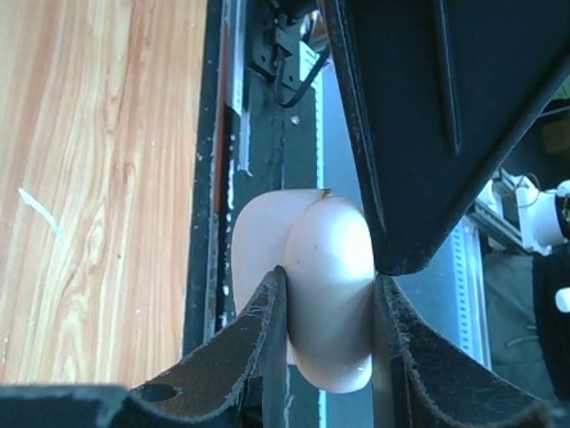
Of the point at column 100, row 249 and the white charging case at column 326, row 338, which sits deeper in the scene?
The point at column 100, row 249 is more distant.
Does the camera see the point at column 462, row 381 from a shorter distance than the point at column 343, row 262?
yes
From the white charging case at column 326, row 338, how far is the point at column 343, row 262?
Roughly 1.9 cm.
